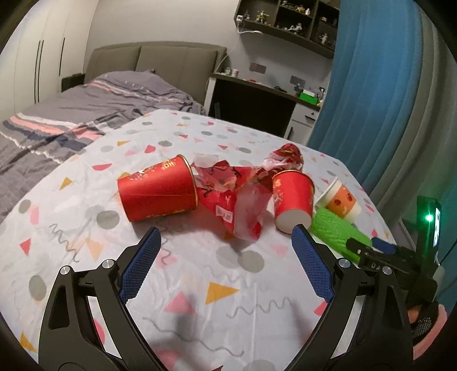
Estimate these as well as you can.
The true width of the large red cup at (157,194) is 5.8 centimetres.
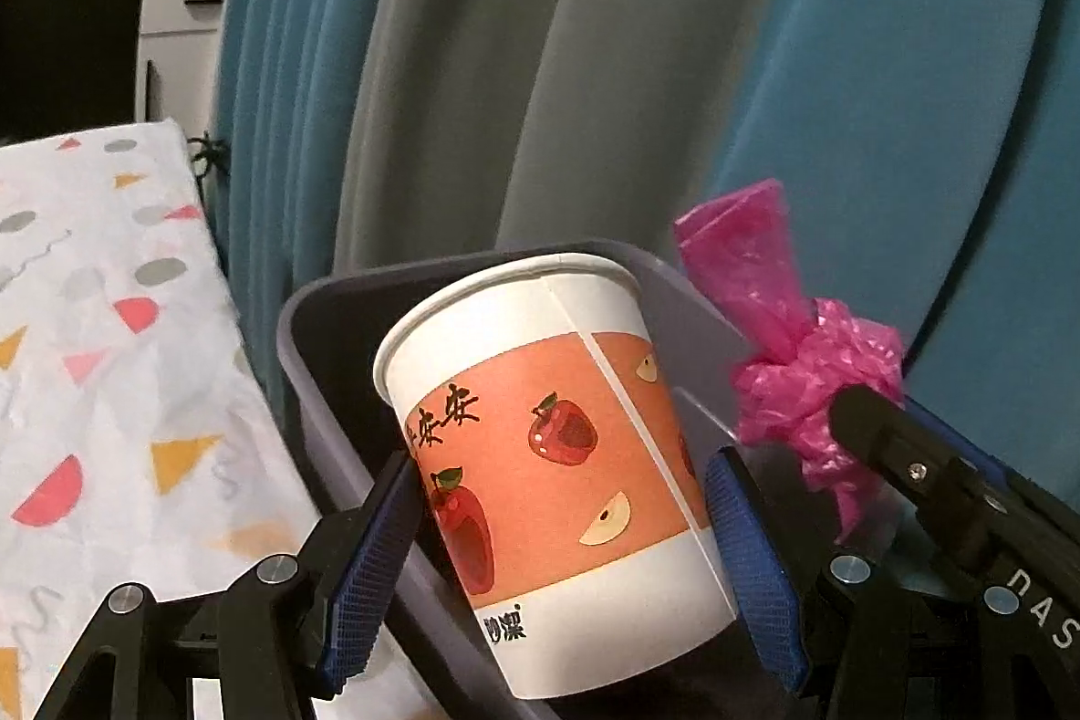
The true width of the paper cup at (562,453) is 5.1 centimetres.
